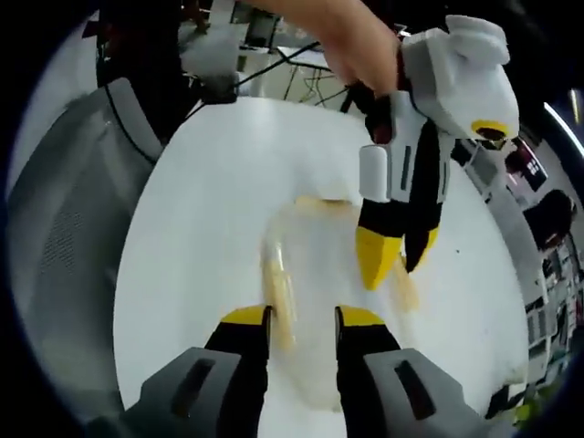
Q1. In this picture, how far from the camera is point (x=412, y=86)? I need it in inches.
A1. 2.9 inches

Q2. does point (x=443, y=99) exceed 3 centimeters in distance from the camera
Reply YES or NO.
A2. YES

